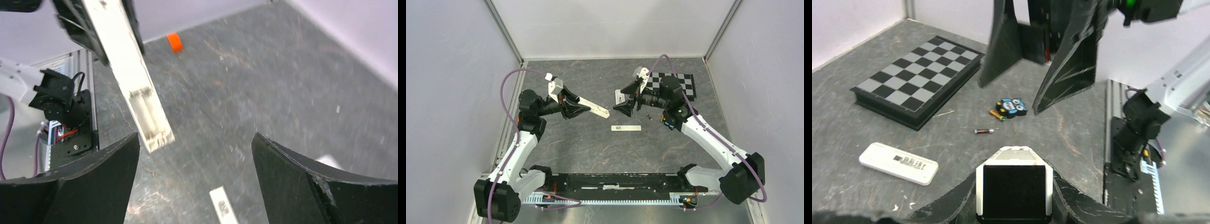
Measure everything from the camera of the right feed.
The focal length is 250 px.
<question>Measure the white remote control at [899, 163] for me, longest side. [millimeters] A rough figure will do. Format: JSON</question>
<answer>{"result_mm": 132}</answer>
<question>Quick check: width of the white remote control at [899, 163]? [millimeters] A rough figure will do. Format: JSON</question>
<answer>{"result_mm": 46}</answer>
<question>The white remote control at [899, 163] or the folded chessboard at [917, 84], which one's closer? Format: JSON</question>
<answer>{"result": "white remote control"}</answer>
